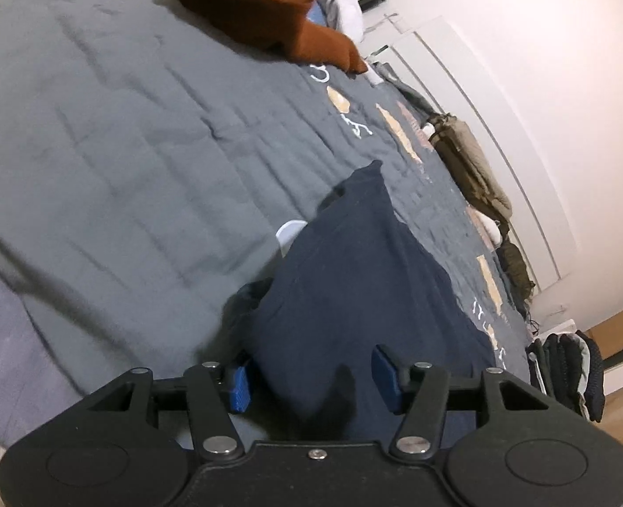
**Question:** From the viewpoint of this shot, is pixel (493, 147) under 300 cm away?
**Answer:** Yes

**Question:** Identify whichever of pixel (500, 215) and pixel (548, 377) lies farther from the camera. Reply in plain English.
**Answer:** Pixel (500, 215) is more distant.

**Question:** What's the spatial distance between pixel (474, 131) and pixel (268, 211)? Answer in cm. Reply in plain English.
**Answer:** That's roughly 170 cm.

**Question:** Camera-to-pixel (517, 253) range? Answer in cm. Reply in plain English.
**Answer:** Roughly 145 cm.

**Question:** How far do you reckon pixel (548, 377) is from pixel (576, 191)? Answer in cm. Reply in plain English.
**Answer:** Close to 124 cm.

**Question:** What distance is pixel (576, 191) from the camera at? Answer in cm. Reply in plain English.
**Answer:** Looks like 145 cm.

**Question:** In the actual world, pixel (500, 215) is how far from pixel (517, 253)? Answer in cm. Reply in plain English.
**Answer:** Looks like 21 cm.

